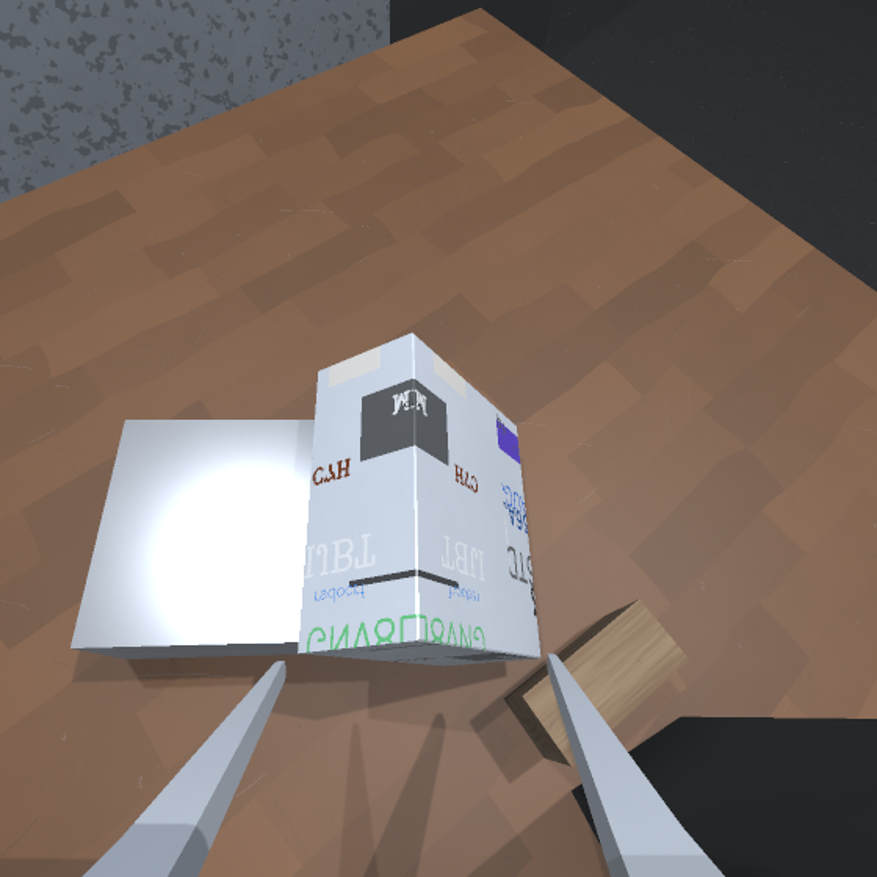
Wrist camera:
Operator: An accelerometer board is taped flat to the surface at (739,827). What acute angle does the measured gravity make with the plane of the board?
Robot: About 0°.
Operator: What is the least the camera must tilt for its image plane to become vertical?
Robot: About 64°.
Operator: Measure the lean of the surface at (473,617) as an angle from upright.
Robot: About 35°.
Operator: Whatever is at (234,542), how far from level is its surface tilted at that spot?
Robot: About 0°.
